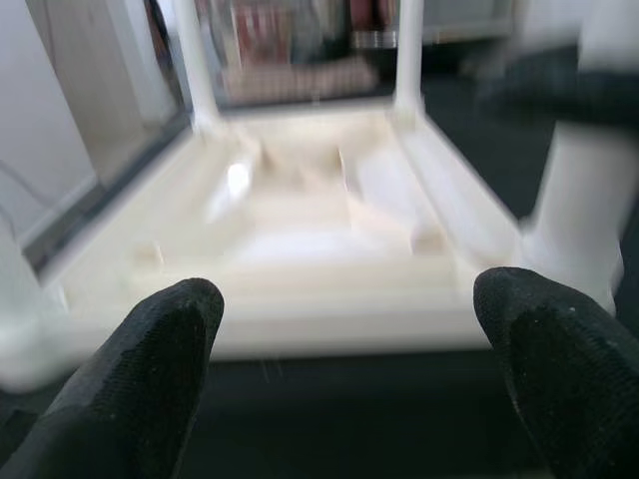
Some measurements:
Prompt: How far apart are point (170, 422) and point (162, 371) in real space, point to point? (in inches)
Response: Taking depth into account, point (170, 422) and point (162, 371) are 0.4 inches apart.

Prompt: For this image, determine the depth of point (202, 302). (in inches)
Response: The z-distance from the camera to point (202, 302) is 3.5 inches.

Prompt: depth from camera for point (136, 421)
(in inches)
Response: Seen from the camera, point (136, 421) lies at a depth of 2.5 inches.

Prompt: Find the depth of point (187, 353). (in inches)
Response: From the viewpoint of this photo, point (187, 353) is 3.1 inches away.

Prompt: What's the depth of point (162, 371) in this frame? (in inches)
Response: Point (162, 371) has a depth from the camera of 2.8 inches.

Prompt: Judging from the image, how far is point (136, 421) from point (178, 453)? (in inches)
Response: Straight-line distance, point (136, 421) to point (178, 453): 0.6 inches.

